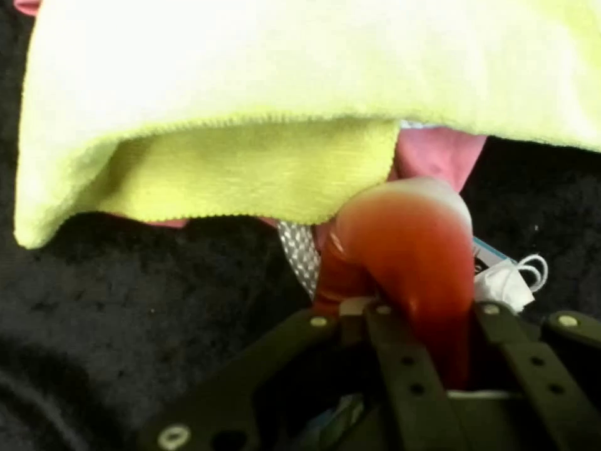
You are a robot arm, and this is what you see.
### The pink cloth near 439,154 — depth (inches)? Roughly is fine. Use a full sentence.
The pink cloth near 439,154 has a depth from the camera of 7 inches.

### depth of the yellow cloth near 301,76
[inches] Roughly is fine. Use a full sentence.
The yellow cloth near 301,76 lies at roughly 6 inches from the camera.

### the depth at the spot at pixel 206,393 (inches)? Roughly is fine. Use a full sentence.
The depth at the spot at pixel 206,393 is 4 inches.

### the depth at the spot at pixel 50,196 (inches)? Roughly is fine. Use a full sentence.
From the viewpoint of this photo, the spot at pixel 50,196 is 6 inches away.

